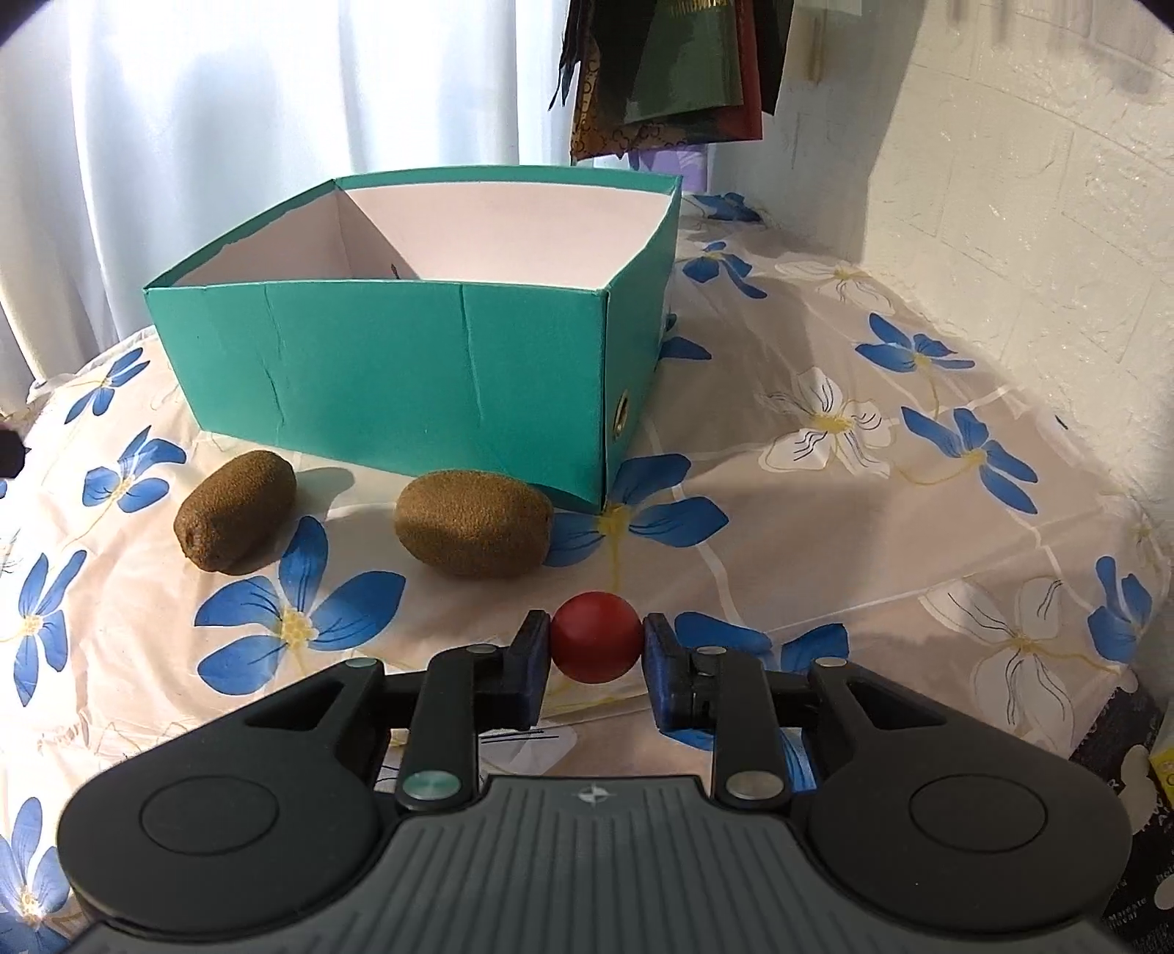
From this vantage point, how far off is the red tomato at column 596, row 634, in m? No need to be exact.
0.13 meters

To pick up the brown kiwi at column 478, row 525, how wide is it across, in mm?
44 millimeters

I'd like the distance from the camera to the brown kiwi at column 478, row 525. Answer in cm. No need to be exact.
21 centimeters

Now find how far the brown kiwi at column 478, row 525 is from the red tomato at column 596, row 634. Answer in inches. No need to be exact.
4 inches

